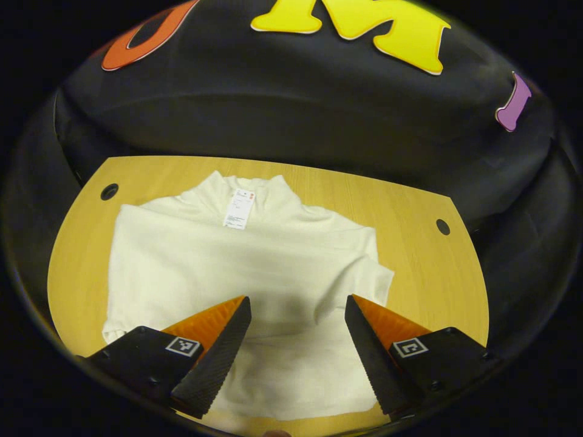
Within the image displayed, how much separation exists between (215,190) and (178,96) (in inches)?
9.62

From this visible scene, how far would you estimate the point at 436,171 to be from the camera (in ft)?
1.338

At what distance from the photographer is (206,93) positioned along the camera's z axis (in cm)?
26.9

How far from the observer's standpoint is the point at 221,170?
40.3cm

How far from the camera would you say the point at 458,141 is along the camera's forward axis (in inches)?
11.94

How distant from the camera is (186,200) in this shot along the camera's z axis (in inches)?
13.15

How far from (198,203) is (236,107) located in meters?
0.222

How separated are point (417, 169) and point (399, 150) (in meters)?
0.085

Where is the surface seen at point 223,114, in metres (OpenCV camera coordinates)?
(-0.139, -0.237, 0.322)

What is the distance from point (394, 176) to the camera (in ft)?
1.507

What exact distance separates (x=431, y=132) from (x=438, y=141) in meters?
0.033

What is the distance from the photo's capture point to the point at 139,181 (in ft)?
1.186

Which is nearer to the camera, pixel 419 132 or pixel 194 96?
pixel 194 96

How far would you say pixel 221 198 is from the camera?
0.352m

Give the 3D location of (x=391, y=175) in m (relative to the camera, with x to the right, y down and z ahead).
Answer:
(0.265, -0.132, 0.459)

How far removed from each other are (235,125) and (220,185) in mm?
146

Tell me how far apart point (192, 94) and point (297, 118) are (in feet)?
0.726

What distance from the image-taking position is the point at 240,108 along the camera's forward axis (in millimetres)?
313

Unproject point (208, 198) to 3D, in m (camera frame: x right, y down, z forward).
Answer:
(-0.158, -0.043, 0.344)
